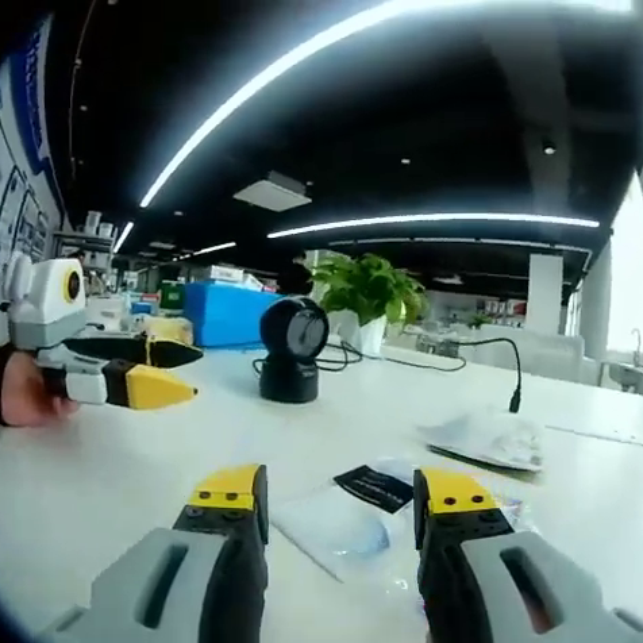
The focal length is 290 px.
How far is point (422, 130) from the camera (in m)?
2.225
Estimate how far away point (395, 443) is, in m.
0.277
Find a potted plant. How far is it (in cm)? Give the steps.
Location: (370, 293)
Edge pixels: (330, 260), (392, 322)
Size in the image = sqrt((392 - 330)^2 + (322 - 260)^2) = 88 px
Physical size: about 26.6 cm
Distance from the camera = focal length * physical size / size in the image = 290 * 26.6 / 88 = 87.7 cm
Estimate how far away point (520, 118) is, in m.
1.642
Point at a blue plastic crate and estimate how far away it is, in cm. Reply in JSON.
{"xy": [223, 314], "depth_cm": 60.2}
